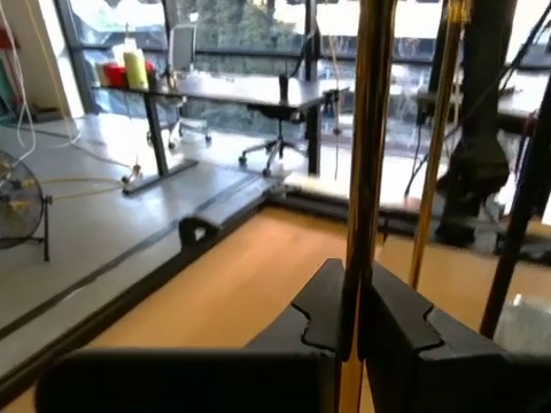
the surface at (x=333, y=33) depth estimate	3323 mm
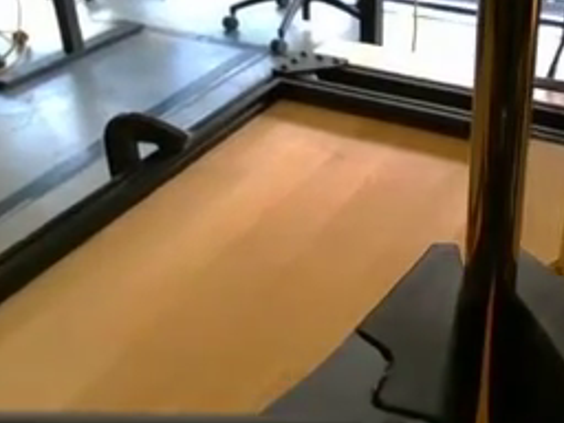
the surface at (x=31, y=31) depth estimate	3453 mm
